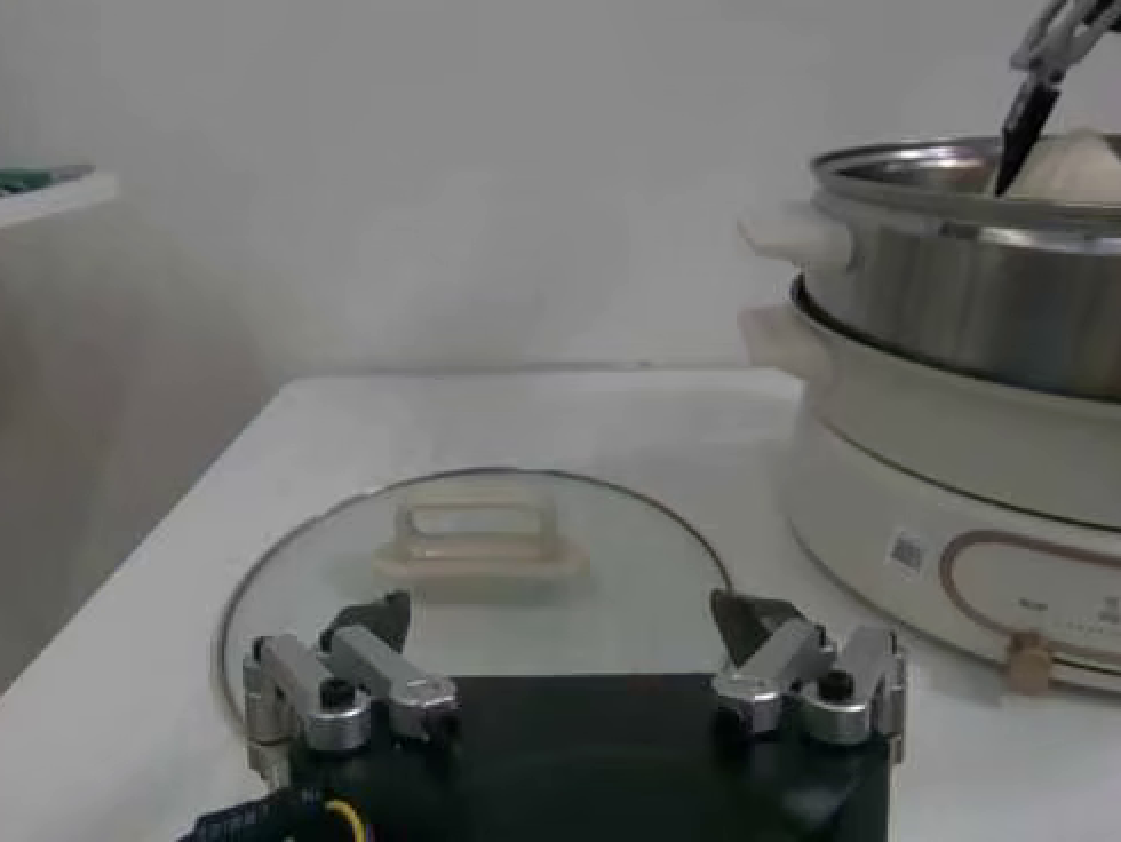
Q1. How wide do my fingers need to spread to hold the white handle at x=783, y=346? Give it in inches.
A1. 1.2 in.

